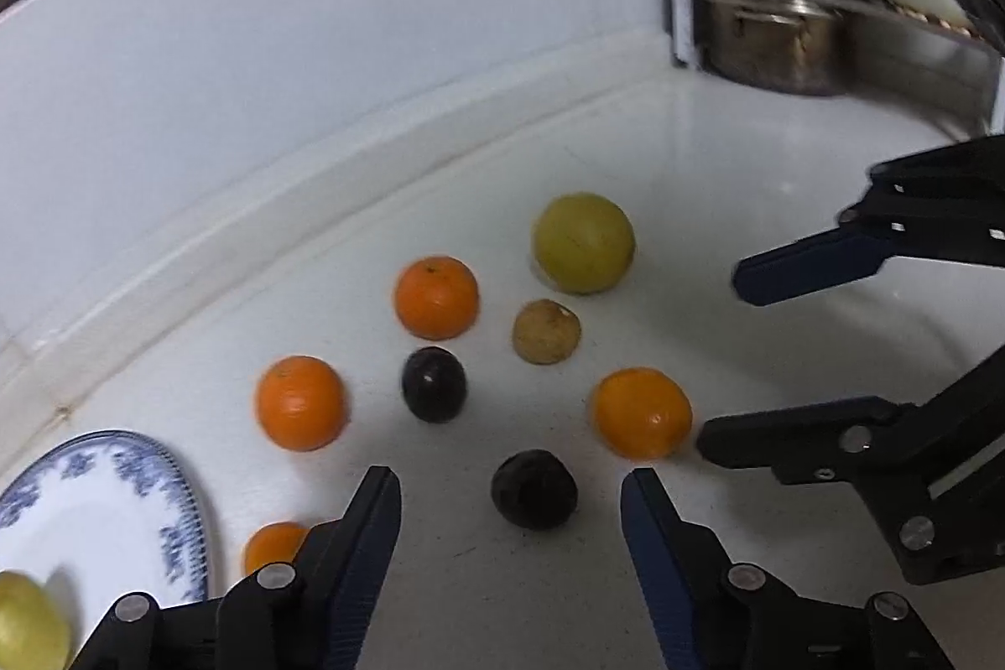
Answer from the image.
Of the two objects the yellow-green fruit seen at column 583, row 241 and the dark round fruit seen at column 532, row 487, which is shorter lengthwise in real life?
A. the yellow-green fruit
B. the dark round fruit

B

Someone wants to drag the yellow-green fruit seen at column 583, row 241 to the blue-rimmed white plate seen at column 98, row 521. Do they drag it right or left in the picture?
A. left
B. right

A

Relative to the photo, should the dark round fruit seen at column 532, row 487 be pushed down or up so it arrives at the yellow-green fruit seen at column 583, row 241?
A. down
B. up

B

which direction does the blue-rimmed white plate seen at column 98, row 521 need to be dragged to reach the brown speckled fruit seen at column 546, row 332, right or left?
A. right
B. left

A

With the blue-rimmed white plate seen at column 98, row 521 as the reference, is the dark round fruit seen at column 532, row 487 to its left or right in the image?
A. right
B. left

A

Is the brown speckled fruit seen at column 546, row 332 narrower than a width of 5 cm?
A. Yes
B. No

A

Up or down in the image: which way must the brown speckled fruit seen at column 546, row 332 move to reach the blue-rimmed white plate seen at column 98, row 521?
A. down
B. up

A

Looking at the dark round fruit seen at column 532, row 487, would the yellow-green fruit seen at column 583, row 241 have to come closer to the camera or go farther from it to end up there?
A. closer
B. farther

A

